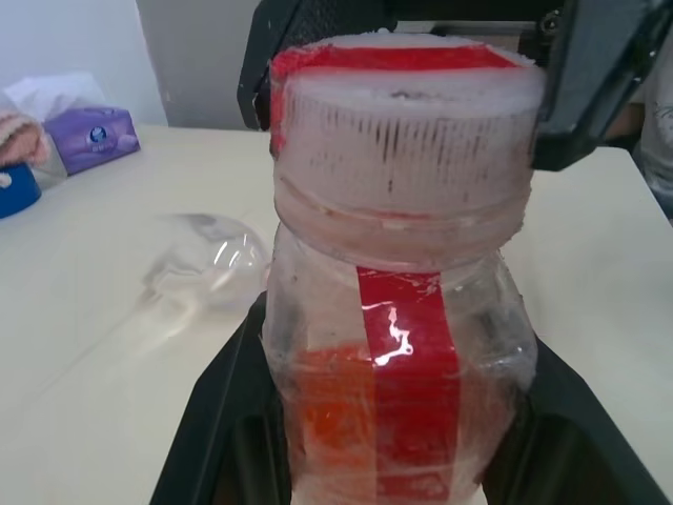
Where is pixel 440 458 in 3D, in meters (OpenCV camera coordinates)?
(0.016, 0.030, 0.061)

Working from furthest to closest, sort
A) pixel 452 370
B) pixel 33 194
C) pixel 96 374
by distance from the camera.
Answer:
pixel 33 194
pixel 96 374
pixel 452 370

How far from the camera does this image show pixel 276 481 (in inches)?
2.53

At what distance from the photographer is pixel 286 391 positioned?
6.1cm

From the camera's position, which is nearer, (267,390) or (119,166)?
(267,390)

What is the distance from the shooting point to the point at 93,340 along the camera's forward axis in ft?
0.931

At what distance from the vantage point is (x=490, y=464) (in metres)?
0.066

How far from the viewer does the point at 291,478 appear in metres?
0.068

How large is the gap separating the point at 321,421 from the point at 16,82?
0.734 meters

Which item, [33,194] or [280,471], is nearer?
[280,471]

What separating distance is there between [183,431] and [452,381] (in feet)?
0.123

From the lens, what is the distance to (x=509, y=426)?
0.062 m

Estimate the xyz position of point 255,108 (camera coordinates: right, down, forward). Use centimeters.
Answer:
(-1.3, -2.4, 6.6)

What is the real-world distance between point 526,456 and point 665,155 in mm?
1083

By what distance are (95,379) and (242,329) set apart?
0.235m

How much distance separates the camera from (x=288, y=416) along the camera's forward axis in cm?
6.2

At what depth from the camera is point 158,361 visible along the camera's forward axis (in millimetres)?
263

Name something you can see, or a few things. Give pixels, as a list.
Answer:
- wine glass (206,263)
